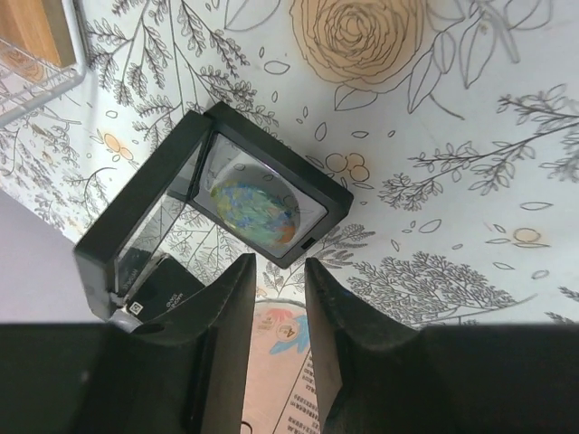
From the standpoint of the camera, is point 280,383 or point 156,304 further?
point 156,304

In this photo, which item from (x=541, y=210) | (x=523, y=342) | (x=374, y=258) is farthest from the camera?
(x=374, y=258)

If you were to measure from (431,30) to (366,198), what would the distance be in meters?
0.067

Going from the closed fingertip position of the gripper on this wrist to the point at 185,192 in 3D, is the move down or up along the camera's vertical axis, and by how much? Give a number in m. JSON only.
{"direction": "up", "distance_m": 0.031}

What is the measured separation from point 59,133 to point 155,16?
0.443 feet

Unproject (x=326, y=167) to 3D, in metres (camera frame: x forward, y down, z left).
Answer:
(0.144, -0.021, -0.018)

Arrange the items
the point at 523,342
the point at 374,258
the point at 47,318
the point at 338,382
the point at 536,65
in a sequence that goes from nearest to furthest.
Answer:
the point at 523,342 → the point at 338,382 → the point at 536,65 → the point at 374,258 → the point at 47,318

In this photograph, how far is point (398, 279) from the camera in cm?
17.4

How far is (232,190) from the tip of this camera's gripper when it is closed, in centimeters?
3.8

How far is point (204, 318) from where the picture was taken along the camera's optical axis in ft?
0.268

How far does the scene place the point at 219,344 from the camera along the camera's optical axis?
66 millimetres

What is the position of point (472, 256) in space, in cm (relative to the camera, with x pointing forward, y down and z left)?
(14.1, 1.4, -7.6)

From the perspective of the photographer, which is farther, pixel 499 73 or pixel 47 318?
pixel 47 318

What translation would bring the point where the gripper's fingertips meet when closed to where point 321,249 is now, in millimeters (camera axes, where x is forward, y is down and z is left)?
(35, -3, -22)

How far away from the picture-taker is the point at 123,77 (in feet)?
0.522

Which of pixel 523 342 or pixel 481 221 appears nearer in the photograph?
pixel 523 342

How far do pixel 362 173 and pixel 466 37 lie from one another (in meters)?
0.057

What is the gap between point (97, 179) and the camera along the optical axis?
0.802ft

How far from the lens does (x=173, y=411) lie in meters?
0.049

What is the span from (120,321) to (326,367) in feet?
0.802

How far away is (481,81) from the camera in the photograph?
9.6 cm

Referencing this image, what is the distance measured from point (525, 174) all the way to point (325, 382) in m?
0.087

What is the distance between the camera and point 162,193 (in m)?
0.116

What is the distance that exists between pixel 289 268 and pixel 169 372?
16.9 centimetres

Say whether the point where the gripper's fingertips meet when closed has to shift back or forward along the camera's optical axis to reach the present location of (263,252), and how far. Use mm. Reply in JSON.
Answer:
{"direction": "forward", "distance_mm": 41}

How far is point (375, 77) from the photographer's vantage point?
4.25 inches

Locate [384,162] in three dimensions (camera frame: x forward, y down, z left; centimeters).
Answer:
(12.9, -2.1, -3.7)
